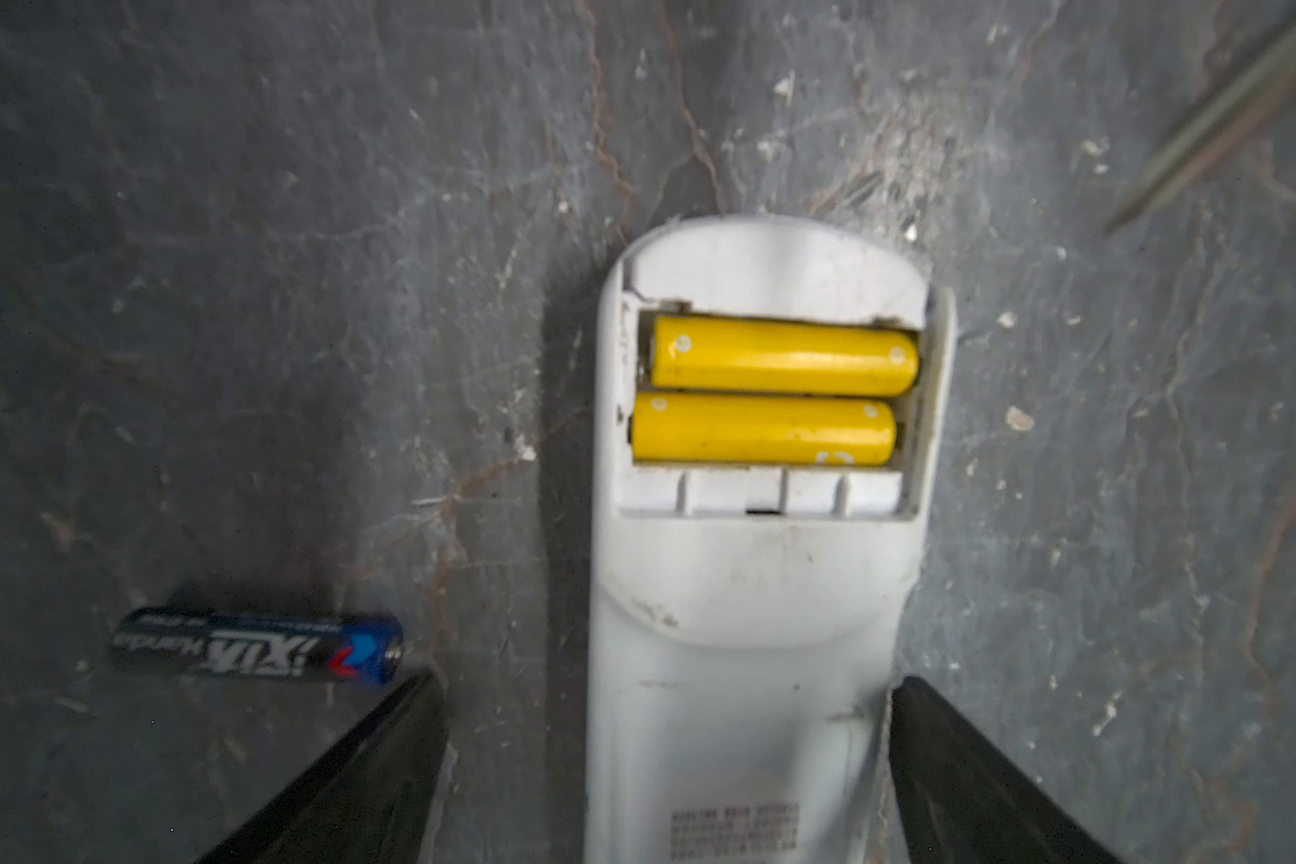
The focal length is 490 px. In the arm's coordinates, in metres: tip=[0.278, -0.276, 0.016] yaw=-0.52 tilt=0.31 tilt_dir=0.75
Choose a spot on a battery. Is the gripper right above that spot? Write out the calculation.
Battery: pixel (166, 641)
Where the gripper would land: (659, 712)
Offset right in the picture ≈ -0.082 m
Offset up in the picture ≈ 0.020 m
Picture right, in the arm's axes = (cos(yaw), sin(yaw)) = (cos(-0.52), sin(-0.52)) = (0.868, -0.497)
Picture up, in the arm's axes = (-sin(yaw), cos(yaw)) = (0.497, 0.868)
Move = offset right · picture right + offset up · picture up = -0.082 · (0.868, -0.497) + 0.020 · (0.497, 0.868) = (-0.061, 0.058) m
Target = tip + move = (0.278, -0.276) + (-0.061, 0.058) = (0.217, -0.218) m
Length of the move = √((-0.061)² + 0.058²) = 0.084 m
Lined up (within 0.02 m)? 0.084 ≥ 0.02, so no
